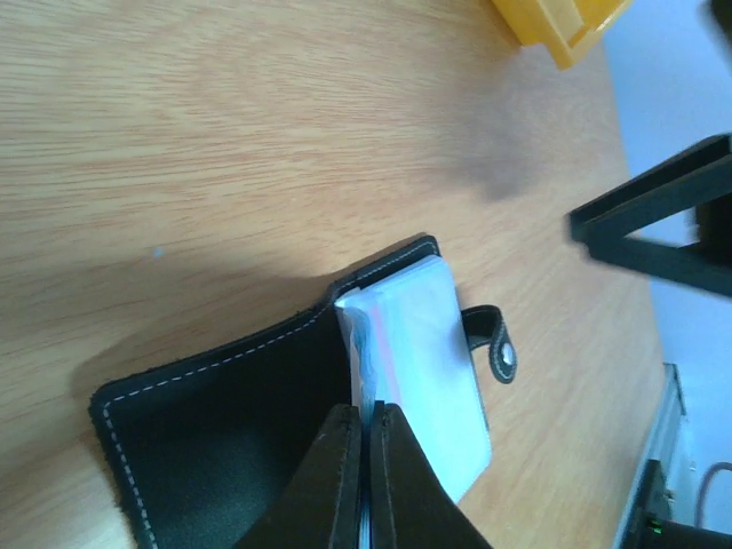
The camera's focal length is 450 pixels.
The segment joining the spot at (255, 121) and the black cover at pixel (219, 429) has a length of 3.7 in.
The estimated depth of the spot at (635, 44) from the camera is 20.8 in.
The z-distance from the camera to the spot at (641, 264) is 6.5 in.
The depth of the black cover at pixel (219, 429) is 4.5 in.
